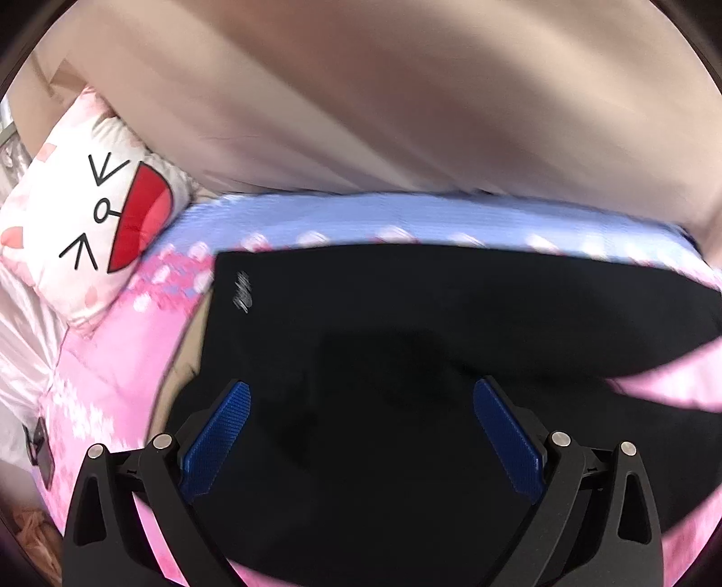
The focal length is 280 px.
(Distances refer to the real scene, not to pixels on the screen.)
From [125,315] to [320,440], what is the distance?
37.0cm

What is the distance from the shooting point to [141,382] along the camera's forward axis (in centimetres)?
25.2

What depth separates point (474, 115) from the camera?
20.9 cm

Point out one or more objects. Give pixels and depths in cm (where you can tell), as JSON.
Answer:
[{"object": "black pants", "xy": [451, 325], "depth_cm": 23.2}, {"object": "small pale logo", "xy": [242, 291], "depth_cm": 29.4}, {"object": "beige headboard", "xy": [384, 99], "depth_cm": 22.5}, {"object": "white pillow", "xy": [86, 225]}]

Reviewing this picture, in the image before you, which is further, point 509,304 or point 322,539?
point 509,304

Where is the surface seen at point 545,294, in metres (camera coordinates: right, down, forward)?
(0.183, -0.008, 0.237)

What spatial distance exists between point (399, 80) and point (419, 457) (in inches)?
12.35

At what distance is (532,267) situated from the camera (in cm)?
25.9

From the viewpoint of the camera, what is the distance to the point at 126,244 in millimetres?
328

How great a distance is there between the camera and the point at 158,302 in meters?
0.323

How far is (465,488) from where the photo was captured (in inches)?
6.28

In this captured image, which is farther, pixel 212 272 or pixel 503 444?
pixel 212 272

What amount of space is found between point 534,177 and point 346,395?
0.325 meters

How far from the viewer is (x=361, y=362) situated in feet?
0.738

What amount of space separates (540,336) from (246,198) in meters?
0.457

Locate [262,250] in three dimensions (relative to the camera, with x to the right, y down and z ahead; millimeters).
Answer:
(-132, -69, 349)

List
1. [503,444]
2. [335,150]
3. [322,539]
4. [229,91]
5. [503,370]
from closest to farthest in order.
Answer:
1. [503,444]
2. [322,539]
3. [503,370]
4. [229,91]
5. [335,150]

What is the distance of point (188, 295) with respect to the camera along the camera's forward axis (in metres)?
0.323
